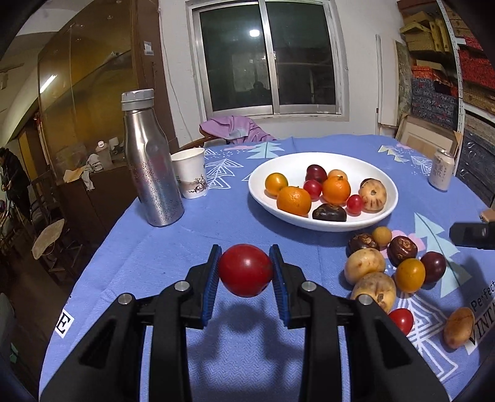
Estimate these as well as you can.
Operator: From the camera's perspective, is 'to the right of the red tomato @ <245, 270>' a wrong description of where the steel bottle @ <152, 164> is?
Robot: Yes
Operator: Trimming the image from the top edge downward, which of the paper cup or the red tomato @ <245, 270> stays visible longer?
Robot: The red tomato
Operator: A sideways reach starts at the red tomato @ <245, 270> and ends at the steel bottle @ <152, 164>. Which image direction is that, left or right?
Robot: Left
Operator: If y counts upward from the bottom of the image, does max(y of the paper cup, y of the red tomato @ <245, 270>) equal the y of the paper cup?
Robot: Yes
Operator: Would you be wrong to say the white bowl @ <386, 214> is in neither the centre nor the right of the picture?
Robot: Yes
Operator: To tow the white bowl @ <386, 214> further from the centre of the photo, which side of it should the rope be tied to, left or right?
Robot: Right
